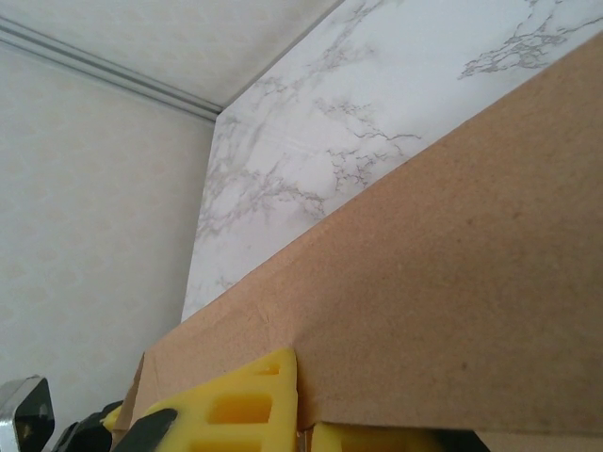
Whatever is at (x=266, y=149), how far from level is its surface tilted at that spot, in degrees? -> 0
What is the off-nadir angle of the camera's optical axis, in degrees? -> 58
